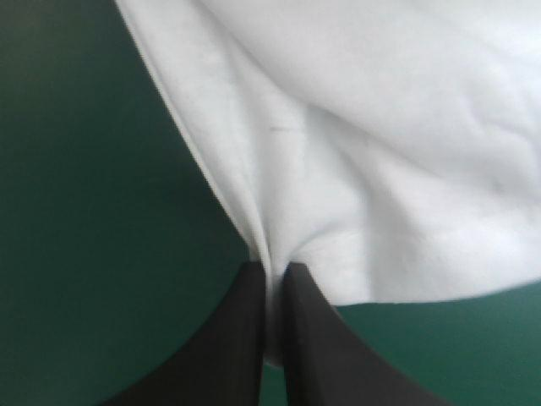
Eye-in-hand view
### Determine the distance from the surface at (x=204, y=98) to the surface at (x=30, y=260).
A. 6 centimetres
B. 9 centimetres
B.

### I'd like the distance from the camera to the surface at (x=494, y=68).
A. 11 centimetres
B. 8 centimetres
A.

### the camera and the surface at (x=85, y=79) more than 20 centimetres apart?
A. No
B. Yes
A.

### For this image, is the camera closer to the surface at (x=204, y=98) or not, when compared with the surface at (x=30, y=260)?
A. No
B. Yes
B.

### How much farther away does the surface at (x=338, y=190) sit than the surface at (x=248, y=284)?
2 centimetres

### For this image, determine the depth of the surface at (x=84, y=350).
A. 34 centimetres
B. 16 centimetres
B.

